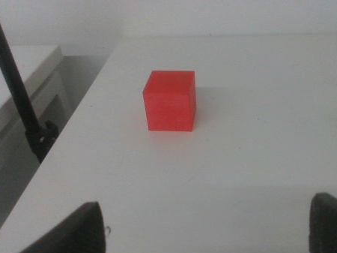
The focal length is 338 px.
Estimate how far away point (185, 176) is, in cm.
32.3
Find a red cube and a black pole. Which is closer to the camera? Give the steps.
Red cube: at (170, 99), depth ≈ 35.4 cm
Black pole: at (11, 83), depth ≈ 42.9 cm
Comparison: 35.4 < 42.9
Closer: red cube
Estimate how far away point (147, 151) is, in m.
0.356
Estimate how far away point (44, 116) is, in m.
0.579
